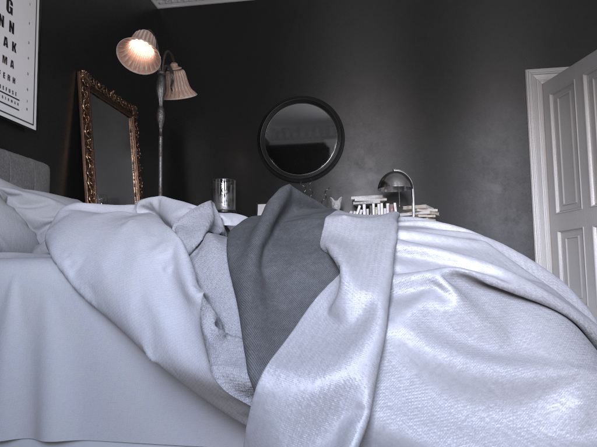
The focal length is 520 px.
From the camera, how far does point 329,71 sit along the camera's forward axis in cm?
546

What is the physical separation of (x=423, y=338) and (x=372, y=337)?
0.12 m

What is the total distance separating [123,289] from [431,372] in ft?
2.73

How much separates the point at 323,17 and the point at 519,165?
255cm

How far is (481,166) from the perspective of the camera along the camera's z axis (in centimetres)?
516

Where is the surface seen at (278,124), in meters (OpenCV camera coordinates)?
(-0.21, -1.16, 5.46)

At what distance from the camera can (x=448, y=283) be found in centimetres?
120

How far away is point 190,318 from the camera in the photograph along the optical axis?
4.22 feet

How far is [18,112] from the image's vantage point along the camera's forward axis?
11.0ft

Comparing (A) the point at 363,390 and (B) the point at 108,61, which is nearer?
(A) the point at 363,390

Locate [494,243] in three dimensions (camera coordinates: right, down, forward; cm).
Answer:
(56, 3, 148)

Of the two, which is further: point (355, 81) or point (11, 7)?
point (355, 81)

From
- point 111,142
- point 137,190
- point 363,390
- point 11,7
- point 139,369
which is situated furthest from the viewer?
point 137,190

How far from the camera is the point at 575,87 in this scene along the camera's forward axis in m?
4.64

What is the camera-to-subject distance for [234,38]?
564 centimetres

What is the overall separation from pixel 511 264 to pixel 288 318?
0.63m

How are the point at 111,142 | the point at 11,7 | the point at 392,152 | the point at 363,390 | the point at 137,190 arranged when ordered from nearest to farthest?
the point at 363,390 → the point at 11,7 → the point at 111,142 → the point at 137,190 → the point at 392,152

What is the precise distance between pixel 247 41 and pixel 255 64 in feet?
0.91

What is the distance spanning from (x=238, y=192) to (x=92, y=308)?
13.2 ft

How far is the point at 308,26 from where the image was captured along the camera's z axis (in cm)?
553

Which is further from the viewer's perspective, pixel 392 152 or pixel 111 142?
pixel 392 152

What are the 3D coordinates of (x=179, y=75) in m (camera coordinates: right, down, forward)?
(-1.02, -1.36, 4.43)

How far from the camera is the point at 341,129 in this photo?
5.34 metres
